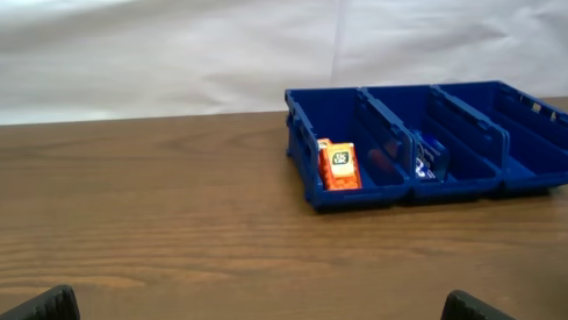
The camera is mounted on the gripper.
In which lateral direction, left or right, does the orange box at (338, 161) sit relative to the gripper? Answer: right
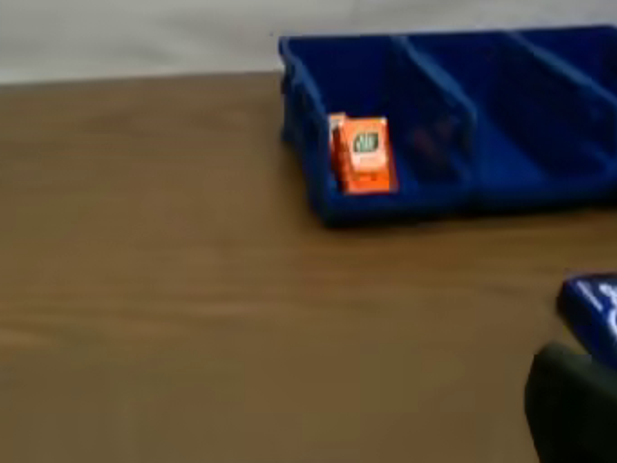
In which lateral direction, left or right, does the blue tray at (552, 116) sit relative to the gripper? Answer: right
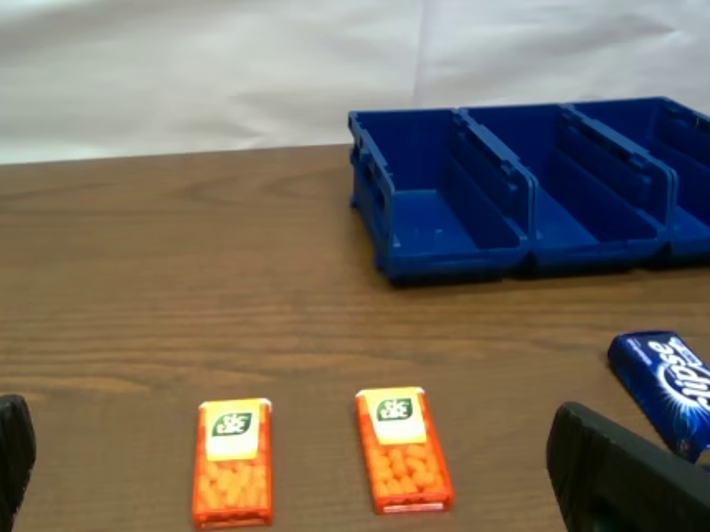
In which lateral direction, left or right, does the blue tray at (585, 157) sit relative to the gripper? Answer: right
